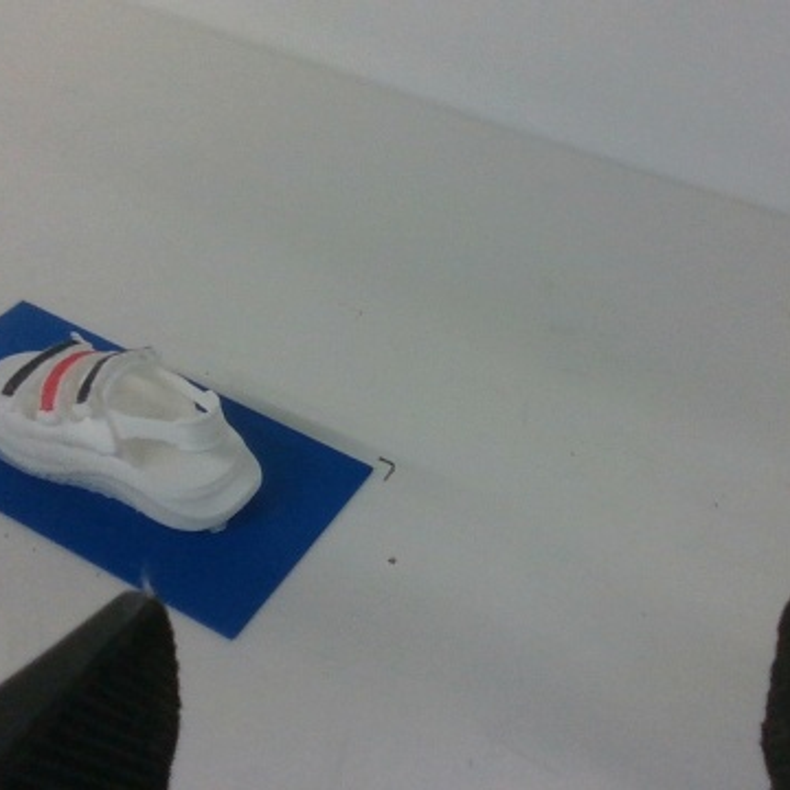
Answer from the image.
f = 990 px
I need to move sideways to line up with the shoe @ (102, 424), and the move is 126 millimetres to the left.
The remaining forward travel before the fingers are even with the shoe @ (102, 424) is 239 millimetres.
